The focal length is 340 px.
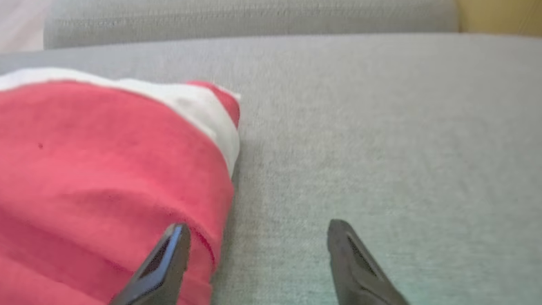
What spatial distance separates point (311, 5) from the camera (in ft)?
1.425

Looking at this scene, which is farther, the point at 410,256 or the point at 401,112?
the point at 401,112

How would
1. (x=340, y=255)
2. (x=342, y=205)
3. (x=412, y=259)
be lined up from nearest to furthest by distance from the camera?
(x=340, y=255), (x=412, y=259), (x=342, y=205)

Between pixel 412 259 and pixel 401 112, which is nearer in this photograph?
pixel 412 259

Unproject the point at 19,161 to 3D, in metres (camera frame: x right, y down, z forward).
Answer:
(-0.089, 0.003, 0.115)

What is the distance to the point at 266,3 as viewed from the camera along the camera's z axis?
0.438 m

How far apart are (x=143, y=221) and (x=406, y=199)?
11.9 cm

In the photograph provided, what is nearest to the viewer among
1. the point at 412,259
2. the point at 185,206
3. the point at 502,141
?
the point at 185,206

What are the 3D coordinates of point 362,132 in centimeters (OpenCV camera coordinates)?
(5.2, -1.1, 20.0)

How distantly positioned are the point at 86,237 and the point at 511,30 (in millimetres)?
495

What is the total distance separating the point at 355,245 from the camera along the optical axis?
91 millimetres

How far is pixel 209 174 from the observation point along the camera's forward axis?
5.01 inches

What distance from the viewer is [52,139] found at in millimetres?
126

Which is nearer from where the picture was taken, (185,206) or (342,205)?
(185,206)

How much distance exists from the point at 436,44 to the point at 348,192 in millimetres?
187

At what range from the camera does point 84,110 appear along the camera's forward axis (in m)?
0.133

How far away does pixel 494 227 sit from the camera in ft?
0.496

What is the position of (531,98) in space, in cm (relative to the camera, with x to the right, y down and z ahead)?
(16.7, -3.4, 22.9)

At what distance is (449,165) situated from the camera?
7.06 inches

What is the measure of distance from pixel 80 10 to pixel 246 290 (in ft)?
1.573

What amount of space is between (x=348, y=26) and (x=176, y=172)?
367mm

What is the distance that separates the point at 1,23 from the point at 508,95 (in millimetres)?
1731

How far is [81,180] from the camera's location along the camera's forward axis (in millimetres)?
111
